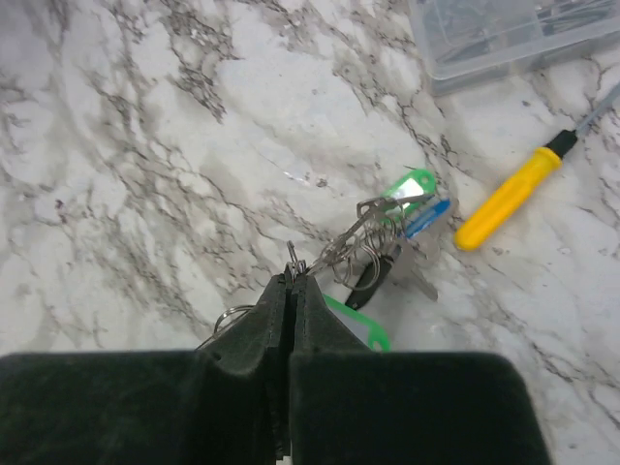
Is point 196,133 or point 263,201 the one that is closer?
point 263,201

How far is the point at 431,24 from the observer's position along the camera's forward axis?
0.242 m

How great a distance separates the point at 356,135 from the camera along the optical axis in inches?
11.26

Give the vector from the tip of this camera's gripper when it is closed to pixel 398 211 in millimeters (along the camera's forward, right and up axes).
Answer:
(113, 65, 36)

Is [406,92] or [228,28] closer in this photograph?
[406,92]

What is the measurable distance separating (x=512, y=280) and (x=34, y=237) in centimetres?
40.0

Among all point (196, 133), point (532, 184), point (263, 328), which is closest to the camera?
point (263, 328)

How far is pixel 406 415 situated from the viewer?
29 mm

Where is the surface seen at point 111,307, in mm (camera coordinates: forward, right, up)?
(315, -168, -60)

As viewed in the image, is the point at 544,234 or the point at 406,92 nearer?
the point at 544,234

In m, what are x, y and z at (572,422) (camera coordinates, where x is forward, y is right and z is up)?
(0.229, 0.158, -0.115)

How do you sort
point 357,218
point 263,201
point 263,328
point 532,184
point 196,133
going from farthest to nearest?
point 196,133 > point 263,201 > point 357,218 > point 532,184 > point 263,328

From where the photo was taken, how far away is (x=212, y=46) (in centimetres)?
32.7

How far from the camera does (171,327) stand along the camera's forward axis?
30.0 centimetres

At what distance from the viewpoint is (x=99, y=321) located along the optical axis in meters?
0.316

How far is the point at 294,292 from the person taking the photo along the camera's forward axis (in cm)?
12.2

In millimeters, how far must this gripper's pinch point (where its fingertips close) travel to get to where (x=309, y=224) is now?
139

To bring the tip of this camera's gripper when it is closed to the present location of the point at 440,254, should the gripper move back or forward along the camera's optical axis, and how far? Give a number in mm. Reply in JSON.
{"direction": "forward", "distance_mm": 111}

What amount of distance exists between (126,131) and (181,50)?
0.087 meters

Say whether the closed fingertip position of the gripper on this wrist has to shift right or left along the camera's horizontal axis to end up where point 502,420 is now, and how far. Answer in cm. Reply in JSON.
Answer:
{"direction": "right", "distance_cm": 2.0}

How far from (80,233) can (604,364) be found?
405 millimetres

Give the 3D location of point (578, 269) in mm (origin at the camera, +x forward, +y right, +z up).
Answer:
(239, 169, -22)

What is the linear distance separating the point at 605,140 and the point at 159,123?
0.338 m

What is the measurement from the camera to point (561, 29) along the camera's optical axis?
8.83 inches

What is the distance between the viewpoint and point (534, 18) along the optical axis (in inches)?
8.91

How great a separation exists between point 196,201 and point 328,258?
0.122 m

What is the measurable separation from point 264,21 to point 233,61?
4.2cm
